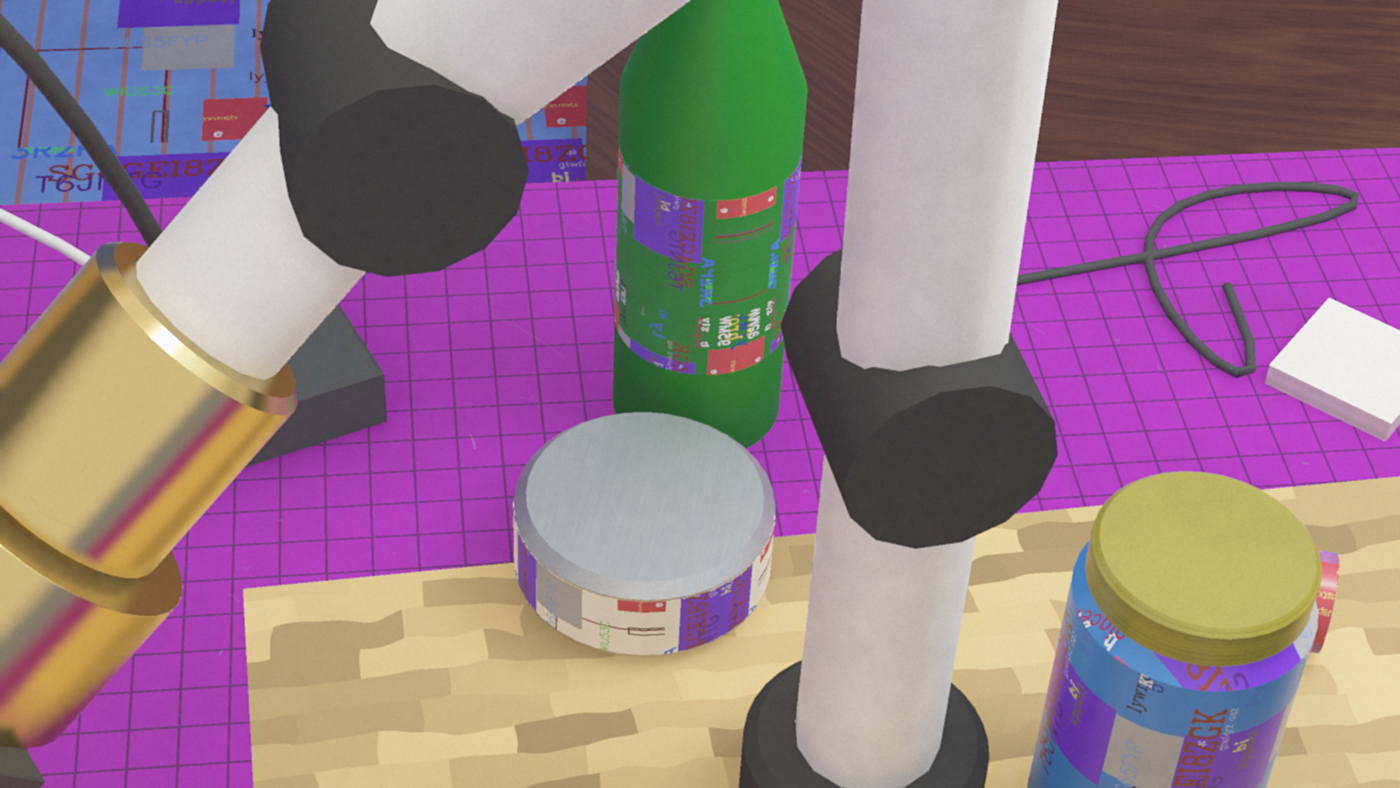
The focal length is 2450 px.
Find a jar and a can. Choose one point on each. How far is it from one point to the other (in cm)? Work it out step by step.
Jar: at (1180, 639), depth ≈ 64.7 cm
Can: at (643, 534), depth ≈ 78.0 cm
Gap in the image plane ≈ 14.6 cm
Depth gap = 78.0 − 64.7 = 13.3 cm
Distance = √(gap in the image plane² + depth gap²) = √(14.6² + 13.3²) = 19.7 cm
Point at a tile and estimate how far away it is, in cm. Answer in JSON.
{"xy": [1344, 368], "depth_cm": 89.2}
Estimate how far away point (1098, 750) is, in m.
0.69
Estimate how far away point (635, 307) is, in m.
0.82
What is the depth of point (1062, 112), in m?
2.21
